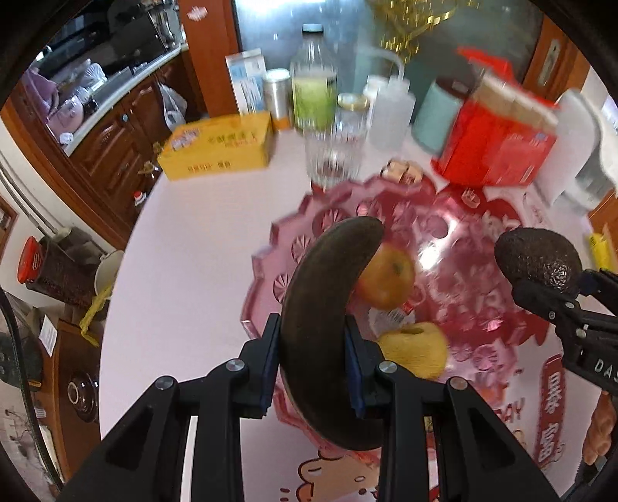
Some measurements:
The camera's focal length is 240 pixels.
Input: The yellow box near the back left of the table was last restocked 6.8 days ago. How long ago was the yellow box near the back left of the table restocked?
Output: It was restocked 6.8 days ago.
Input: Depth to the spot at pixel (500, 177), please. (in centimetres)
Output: 29.8
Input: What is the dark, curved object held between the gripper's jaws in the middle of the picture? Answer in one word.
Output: Banana
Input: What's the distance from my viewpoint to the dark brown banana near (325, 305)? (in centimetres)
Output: 10.4
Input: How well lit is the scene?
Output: The scene is brightly lit, with shiny reflections on the tray.
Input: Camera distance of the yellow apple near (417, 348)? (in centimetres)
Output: 16.6
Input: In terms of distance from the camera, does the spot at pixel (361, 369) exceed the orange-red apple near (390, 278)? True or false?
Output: false
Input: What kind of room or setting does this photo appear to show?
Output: It shows a table inside a home, with kitchen cabinets and a counter visible in the background.
